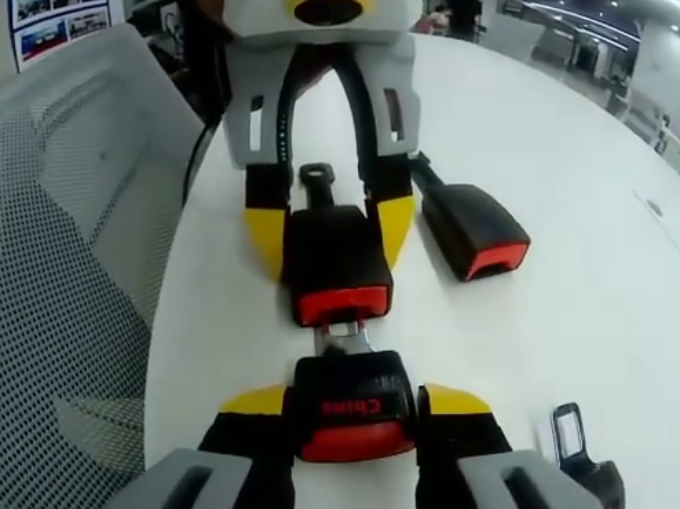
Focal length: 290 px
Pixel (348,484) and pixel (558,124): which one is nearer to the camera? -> pixel (348,484)
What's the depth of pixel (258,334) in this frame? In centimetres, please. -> 14.9
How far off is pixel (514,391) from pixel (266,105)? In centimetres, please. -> 19.2
